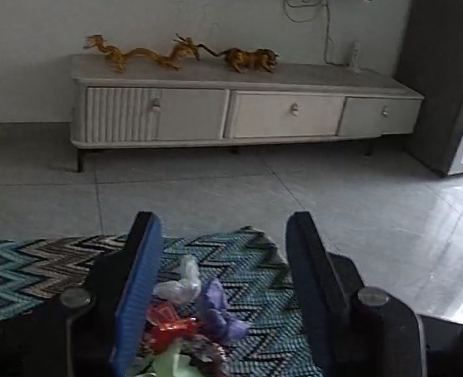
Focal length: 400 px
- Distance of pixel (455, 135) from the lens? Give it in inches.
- Approximately 74 inches.
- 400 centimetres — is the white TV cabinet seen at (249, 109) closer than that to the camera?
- Yes.
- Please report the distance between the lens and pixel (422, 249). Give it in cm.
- Approximately 147 centimetres.
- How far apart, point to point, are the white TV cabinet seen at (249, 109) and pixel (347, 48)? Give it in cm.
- Approximately 79 centimetres.
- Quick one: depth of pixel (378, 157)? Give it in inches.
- Approximately 83 inches.
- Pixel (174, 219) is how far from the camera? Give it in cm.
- Approximately 142 centimetres.
